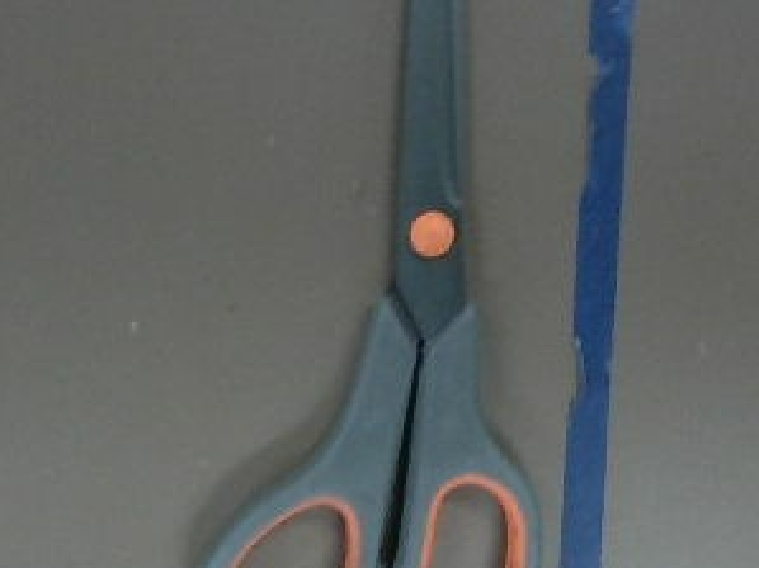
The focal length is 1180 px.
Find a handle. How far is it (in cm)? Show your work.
Location: (453, 450)
Edges: (402, 520), (539, 546)
Size in the image = √((539 - 402)² + (546 - 520)²) = 139 px
Actual size ≈ 3.4 cm
Distance from the camera = focal length · actual size / size in the image = 1180 · 3.4 / 139 = 28.9 cm
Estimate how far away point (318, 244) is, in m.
0.269
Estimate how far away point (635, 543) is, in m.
0.286
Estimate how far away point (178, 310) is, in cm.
27.0
